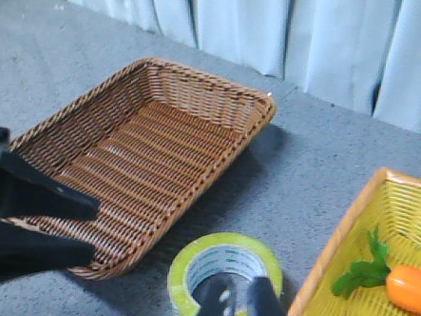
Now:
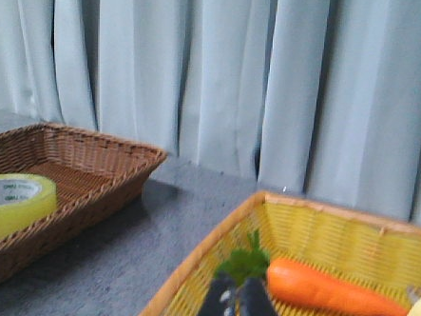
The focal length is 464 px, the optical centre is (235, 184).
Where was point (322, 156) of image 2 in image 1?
out of view
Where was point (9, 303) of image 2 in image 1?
[142, 292]
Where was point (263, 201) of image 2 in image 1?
[385, 179]
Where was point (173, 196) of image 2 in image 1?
[281, 144]
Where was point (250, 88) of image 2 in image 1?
[375, 18]
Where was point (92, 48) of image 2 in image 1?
out of view
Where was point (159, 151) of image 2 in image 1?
[268, 103]
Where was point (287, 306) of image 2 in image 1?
[405, 313]
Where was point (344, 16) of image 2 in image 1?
out of view
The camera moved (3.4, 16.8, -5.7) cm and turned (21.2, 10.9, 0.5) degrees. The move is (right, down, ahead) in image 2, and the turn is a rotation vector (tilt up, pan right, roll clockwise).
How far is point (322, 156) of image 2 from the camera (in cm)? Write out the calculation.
Same point in image 1: out of view, so can't triangulate
Depth by eye ≈ 72.5 cm
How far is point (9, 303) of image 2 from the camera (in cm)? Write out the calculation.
Same point in image 1: (142, 292)
Lens distortion: small
Corrected for the turn = (142, 292) rotated by (-21.2, -10.9, -0.5) degrees = (19, 518)
Shift in y = 518 − 303 = 215 px
Pixels from centre = 518 − 184 = 334 px
Depth = (focal length × move down − pixels from centre × move ahead) / shift = (464 × 16.8 − 334 × (-5.7)) / 215 = (7795.2 − (-1903.8)) / 215 = 9699 / 215 = 45.1 cm
